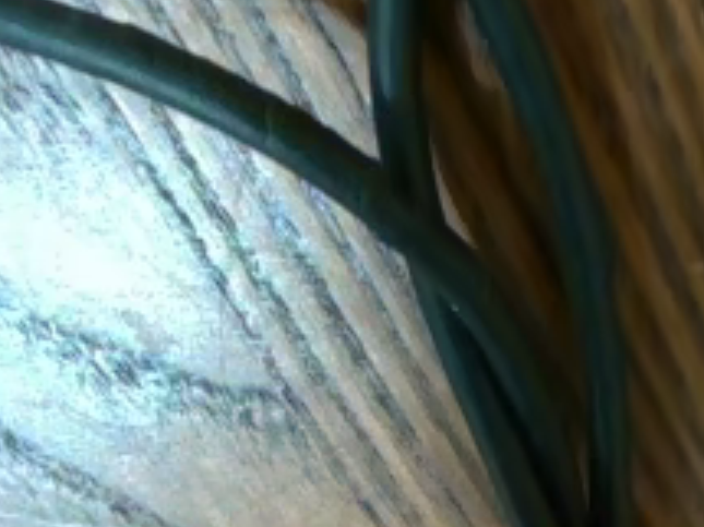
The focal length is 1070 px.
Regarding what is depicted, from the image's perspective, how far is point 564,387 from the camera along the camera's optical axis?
81 millimetres

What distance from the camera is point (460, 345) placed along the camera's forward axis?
0.080 metres

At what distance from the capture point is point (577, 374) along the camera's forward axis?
0.080 metres

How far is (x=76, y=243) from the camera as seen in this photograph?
83mm

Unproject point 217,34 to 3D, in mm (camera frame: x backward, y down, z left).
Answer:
(-74, -15, 8)

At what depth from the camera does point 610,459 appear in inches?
3.20

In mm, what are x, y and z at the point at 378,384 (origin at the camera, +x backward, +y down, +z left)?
(-84, 9, -2)

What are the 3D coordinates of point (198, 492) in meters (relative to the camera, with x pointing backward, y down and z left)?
(-0.092, 0.019, 0.012)

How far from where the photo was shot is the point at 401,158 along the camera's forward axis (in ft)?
0.242

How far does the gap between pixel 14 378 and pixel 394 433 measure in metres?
0.029

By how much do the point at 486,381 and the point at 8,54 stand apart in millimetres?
40

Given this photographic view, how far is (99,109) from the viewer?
0.078 metres

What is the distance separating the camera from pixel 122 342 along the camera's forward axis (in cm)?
8.7

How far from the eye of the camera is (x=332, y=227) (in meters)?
0.079

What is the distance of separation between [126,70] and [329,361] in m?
0.026
